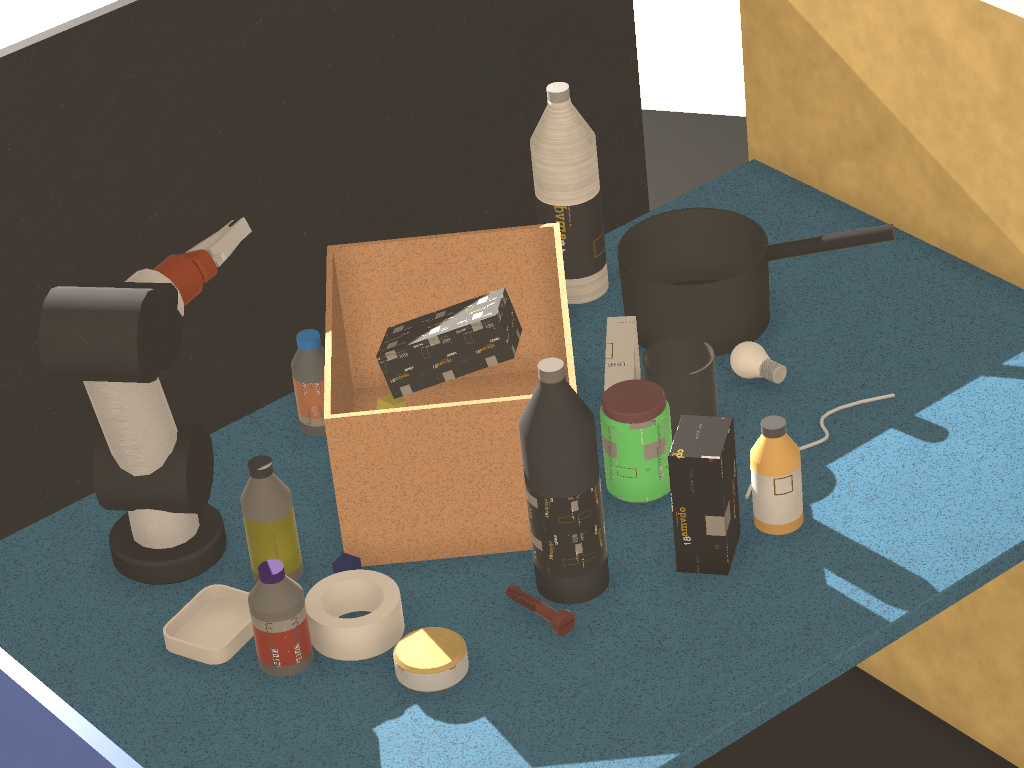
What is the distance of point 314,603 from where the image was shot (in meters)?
3.675

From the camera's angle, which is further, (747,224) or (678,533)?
(747,224)

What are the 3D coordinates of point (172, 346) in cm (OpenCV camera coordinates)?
(-42.8, -4.7, 394.6)

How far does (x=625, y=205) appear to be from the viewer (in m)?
4.822

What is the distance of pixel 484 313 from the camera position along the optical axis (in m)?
3.861

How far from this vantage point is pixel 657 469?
3.836 meters

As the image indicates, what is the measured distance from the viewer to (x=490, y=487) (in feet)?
12.308

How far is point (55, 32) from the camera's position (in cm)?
402.6

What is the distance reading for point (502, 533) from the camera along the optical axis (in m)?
3.789

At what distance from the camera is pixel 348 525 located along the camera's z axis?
12.381ft

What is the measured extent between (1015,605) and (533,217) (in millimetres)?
918

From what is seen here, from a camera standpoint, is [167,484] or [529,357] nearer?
[167,484]

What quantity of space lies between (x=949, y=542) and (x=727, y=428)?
30.7 centimetres

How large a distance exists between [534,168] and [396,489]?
62.2cm

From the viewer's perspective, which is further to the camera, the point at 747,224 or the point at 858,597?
the point at 747,224

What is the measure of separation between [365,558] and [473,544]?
0.435 ft

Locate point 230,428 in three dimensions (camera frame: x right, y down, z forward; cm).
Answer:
(-36.8, 5.8, 408.8)
